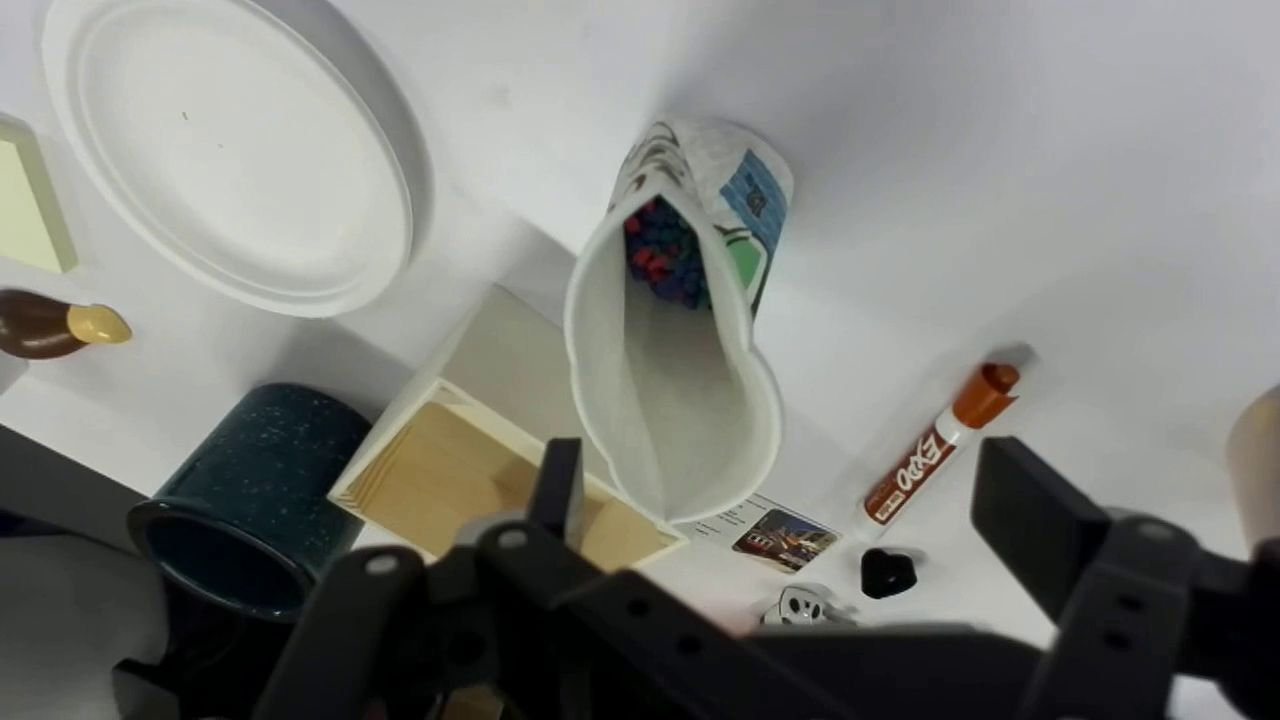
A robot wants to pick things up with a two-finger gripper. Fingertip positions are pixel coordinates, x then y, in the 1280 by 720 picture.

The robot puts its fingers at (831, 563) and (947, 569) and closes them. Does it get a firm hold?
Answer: Yes

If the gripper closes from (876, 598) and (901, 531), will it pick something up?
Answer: Yes

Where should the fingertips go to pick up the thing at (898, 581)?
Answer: [[841, 563], [936, 569]]

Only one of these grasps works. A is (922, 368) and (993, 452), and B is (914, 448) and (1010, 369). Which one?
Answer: A

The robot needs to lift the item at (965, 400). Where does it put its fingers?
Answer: [[895, 422], [971, 452]]

